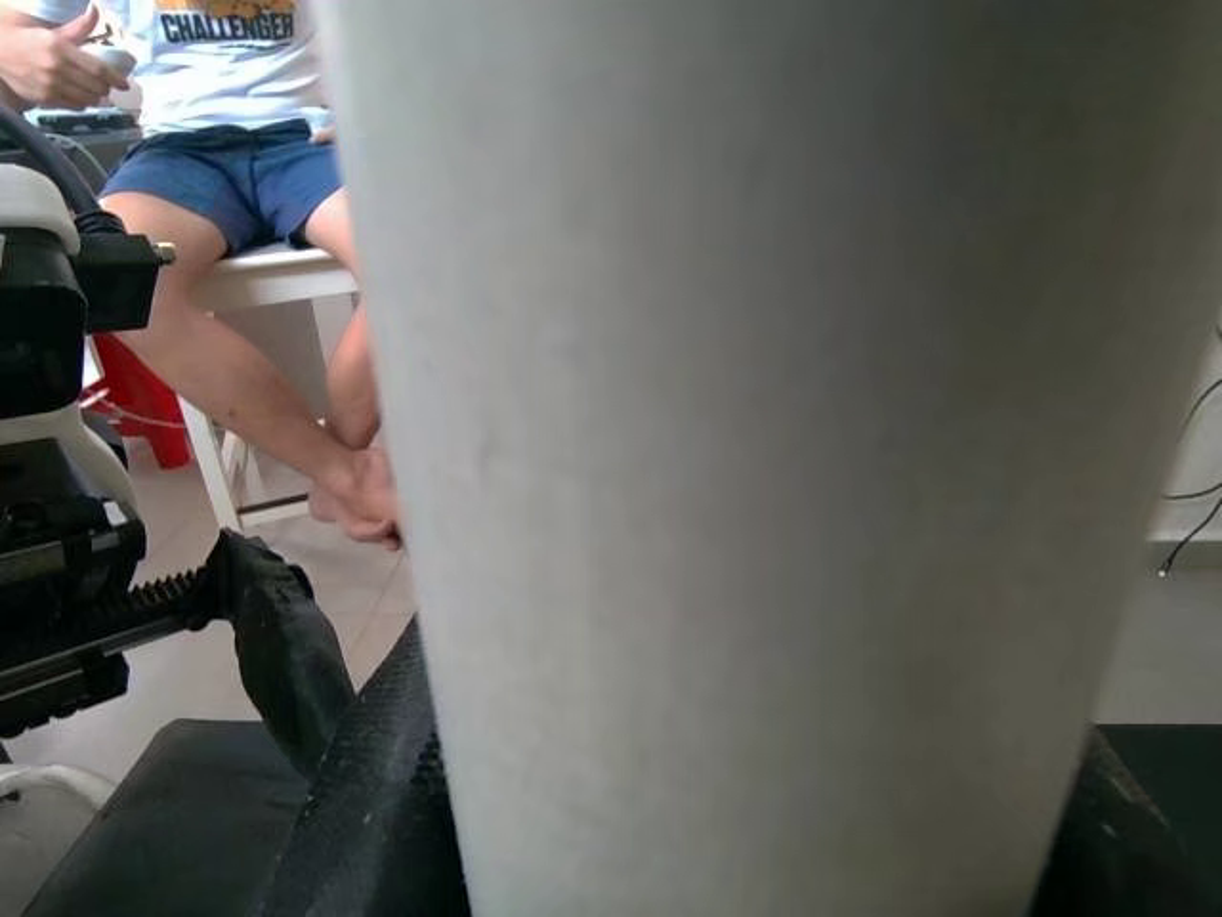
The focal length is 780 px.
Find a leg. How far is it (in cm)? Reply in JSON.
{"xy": [764, 419], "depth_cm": 4.6}
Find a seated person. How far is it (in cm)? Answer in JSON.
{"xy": [230, 191], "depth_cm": 94.5}
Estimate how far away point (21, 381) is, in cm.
15.2
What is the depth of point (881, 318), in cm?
4.4
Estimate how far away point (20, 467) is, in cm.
15.7
